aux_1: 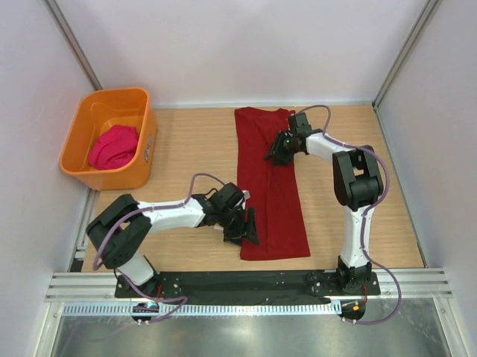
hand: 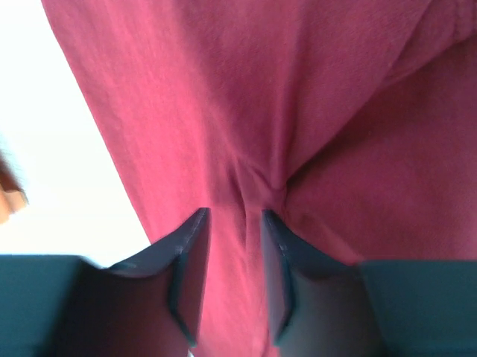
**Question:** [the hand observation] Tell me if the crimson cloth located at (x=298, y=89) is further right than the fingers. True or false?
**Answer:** true

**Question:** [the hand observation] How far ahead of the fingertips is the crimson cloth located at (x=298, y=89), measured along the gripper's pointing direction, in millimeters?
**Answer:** approximately 14 mm

